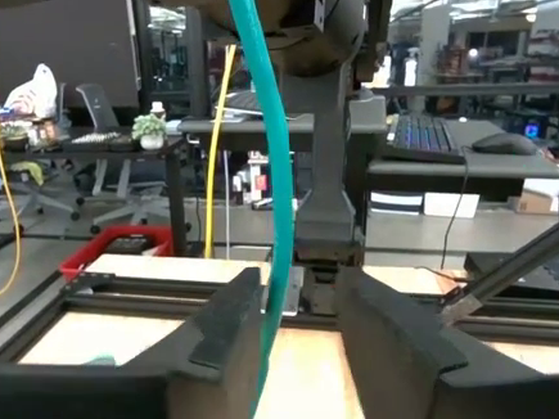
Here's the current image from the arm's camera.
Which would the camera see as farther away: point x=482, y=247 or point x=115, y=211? Point x=115, y=211
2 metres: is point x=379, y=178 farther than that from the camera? No
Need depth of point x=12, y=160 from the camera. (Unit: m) ~1.93 metres
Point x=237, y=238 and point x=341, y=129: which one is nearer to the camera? Point x=341, y=129
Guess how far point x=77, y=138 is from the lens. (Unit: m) ~2.00 metres
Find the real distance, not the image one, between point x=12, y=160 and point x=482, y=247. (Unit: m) ~2.71 metres
